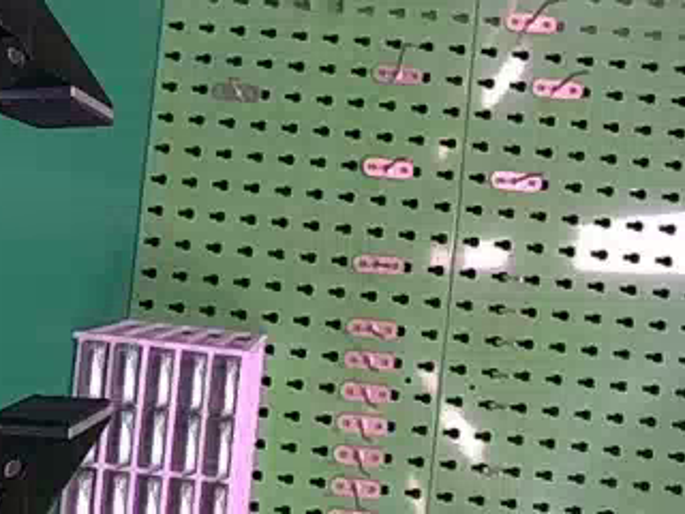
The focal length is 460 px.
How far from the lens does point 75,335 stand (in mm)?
555

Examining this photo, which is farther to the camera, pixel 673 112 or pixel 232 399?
pixel 673 112

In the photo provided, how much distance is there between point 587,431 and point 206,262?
0.643m

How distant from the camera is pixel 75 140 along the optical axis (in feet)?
1.698

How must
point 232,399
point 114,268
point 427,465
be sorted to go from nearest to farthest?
point 232,399 < point 114,268 < point 427,465

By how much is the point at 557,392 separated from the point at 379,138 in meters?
0.484

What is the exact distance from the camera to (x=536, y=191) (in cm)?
72.6

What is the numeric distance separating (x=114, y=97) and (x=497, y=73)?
0.562 m

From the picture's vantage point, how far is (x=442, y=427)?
718mm

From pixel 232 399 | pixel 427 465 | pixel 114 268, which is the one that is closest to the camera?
pixel 232 399

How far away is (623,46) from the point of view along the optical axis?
73.4 cm

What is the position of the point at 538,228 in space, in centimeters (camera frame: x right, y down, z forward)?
(29.9, -4.4, 72.6)

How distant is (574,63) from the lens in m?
0.732

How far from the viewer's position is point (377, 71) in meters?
0.724

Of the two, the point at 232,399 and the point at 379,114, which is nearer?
the point at 232,399

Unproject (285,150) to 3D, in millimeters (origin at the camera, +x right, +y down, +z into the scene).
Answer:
(-90, -165, 718)

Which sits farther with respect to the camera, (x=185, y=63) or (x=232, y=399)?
(x=185, y=63)

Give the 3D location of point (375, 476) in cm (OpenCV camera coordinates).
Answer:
(5.0, 34.0, 71.4)

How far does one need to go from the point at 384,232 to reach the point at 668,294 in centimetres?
44.6

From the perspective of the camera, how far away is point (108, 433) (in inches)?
21.78

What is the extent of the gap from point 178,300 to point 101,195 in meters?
0.201

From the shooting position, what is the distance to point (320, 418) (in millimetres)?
732

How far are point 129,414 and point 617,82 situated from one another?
2.778 feet
